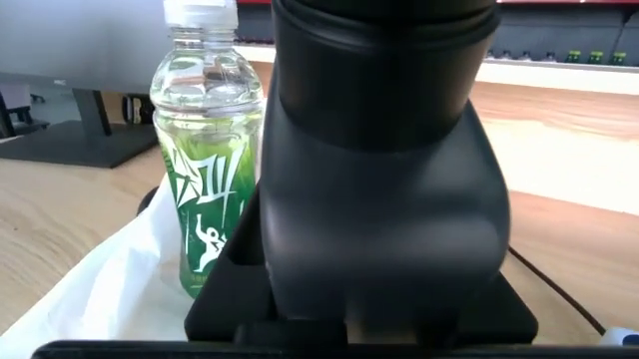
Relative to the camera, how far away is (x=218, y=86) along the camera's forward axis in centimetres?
16.0

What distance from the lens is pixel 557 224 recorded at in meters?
0.418

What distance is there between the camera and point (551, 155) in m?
0.442

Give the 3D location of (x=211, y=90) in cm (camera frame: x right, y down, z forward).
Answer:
(-5.3, -4.4, 16.0)

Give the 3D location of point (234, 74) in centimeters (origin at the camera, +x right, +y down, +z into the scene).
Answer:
(-4.2, -5.2, 16.1)

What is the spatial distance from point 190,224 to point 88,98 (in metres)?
0.526

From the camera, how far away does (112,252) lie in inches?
8.56

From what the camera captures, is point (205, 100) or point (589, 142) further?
point (589, 142)

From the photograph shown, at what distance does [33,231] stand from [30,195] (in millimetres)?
110

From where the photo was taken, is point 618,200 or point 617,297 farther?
point 618,200

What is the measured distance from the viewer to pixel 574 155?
1.412 ft

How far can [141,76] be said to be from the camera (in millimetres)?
520

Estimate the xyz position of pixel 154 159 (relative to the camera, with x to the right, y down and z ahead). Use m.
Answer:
(-0.281, -0.036, 0.557)

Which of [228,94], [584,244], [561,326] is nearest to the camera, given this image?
[228,94]

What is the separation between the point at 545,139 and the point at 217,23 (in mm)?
447

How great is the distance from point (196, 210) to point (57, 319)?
0.101 meters

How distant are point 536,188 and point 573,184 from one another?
0.139ft

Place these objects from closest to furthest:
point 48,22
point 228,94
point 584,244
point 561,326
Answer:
1. point 228,94
2. point 561,326
3. point 584,244
4. point 48,22

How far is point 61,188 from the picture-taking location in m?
0.455

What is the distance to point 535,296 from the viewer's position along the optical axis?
311 millimetres

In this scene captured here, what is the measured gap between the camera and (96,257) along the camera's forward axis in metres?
0.216

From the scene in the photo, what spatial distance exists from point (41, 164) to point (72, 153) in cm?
4.5
